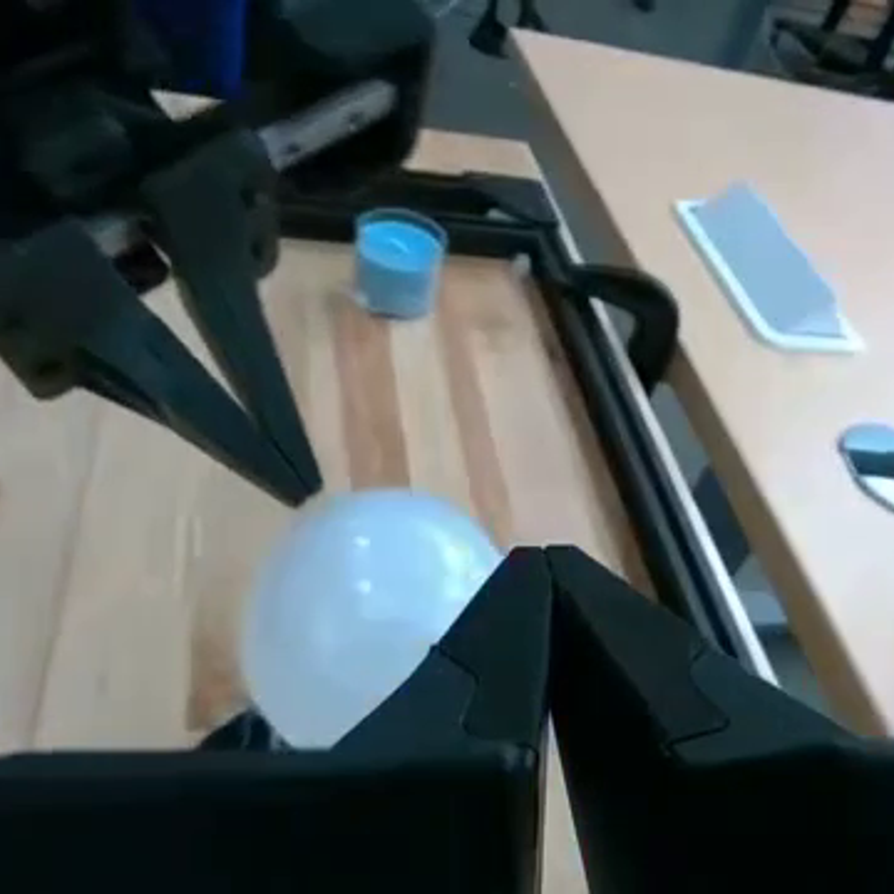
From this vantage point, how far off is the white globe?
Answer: Approx. 152 mm.
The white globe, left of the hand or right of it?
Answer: Left.
